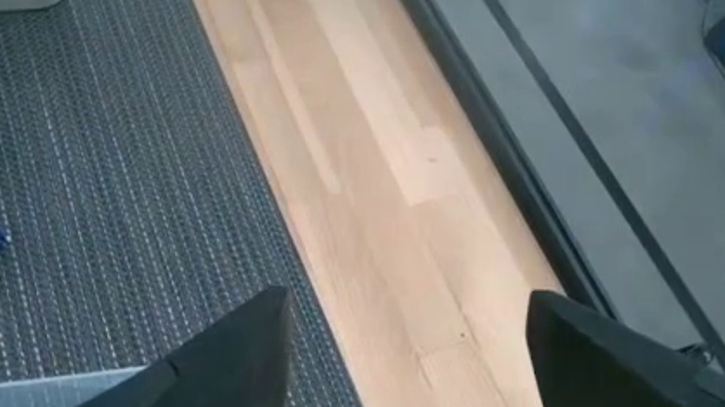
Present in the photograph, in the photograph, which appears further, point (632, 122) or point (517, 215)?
point (632, 122)

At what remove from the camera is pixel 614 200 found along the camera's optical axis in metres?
1.707

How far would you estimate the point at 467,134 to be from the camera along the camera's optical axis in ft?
1.632

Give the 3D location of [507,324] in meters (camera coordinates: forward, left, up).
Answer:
(0.411, -0.106, -0.089)

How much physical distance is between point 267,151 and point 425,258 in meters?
0.140

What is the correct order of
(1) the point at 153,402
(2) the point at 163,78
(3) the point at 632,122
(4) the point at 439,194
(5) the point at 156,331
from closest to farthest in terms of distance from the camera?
1. (1) the point at 153,402
2. (5) the point at 156,331
3. (2) the point at 163,78
4. (4) the point at 439,194
5. (3) the point at 632,122

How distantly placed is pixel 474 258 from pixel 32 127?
32.0 cm

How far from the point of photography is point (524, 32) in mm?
2053

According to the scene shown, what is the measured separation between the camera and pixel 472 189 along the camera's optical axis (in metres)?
0.466

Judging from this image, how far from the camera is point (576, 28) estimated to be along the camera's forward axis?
2.173 metres

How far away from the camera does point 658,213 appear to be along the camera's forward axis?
1.741m

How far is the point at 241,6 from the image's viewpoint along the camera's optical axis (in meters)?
0.479

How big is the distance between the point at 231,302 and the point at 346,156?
15.0 cm

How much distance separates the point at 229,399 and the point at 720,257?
2.024 metres

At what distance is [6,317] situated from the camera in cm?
29.7

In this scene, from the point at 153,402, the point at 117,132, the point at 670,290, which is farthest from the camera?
the point at 670,290

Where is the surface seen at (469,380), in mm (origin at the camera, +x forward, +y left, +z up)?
(378, -72, -120)

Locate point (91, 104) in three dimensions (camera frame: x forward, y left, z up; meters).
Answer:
(0.382, 0.185, 0.067)

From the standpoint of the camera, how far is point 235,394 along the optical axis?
0.072m

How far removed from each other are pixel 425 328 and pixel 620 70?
1970 millimetres

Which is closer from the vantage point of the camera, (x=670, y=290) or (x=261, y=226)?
(x=261, y=226)

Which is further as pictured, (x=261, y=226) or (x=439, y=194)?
(x=439, y=194)

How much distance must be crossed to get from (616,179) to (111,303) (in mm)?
1714
